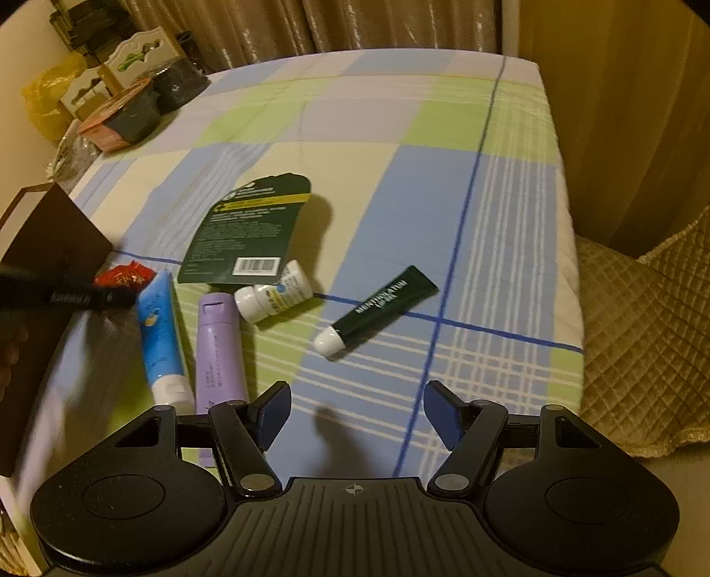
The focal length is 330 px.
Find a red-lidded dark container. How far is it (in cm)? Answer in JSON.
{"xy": [122, 115], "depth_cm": 38.6}
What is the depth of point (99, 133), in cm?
40.9
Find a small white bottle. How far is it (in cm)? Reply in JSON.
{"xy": [273, 294], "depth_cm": 21.4}
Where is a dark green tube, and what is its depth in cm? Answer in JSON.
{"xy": [382, 306], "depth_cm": 20.8}
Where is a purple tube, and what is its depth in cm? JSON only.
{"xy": [220, 351], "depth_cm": 19.7}
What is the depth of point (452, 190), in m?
0.251
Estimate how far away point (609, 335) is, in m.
0.445
